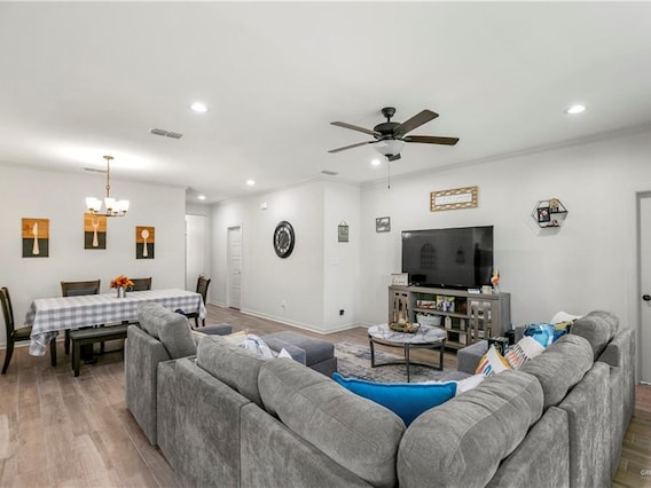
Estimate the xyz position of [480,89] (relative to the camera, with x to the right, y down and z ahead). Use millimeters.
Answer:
(1223, -1211, 2746)

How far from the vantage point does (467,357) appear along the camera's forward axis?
2.92 metres

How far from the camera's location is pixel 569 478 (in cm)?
134

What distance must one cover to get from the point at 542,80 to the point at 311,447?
9.42 feet

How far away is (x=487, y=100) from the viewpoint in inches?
115

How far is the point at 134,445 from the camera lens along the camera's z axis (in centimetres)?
253

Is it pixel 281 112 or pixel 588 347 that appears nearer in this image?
pixel 588 347

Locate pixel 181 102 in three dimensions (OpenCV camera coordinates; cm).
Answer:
(-120, -118, 303)

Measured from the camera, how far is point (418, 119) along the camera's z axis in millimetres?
2619

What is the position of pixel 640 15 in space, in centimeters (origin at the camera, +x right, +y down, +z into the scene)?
(170, -123, 185)

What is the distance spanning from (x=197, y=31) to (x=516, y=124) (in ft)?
9.74

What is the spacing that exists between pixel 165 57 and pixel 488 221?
4.11m

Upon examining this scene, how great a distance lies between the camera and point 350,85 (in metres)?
2.67

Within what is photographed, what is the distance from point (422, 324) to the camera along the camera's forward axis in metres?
4.29

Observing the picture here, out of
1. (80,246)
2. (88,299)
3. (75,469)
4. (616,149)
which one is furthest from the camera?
(80,246)

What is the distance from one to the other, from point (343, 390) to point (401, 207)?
473 cm

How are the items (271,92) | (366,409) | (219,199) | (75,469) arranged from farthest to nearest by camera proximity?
(219,199) > (271,92) > (75,469) > (366,409)

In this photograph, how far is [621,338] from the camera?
2.40 m

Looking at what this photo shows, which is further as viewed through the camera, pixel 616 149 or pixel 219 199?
pixel 219 199

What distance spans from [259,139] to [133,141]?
4.67 feet

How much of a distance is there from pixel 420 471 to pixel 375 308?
5252 millimetres

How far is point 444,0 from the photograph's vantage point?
1.78m

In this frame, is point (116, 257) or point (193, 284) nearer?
point (116, 257)
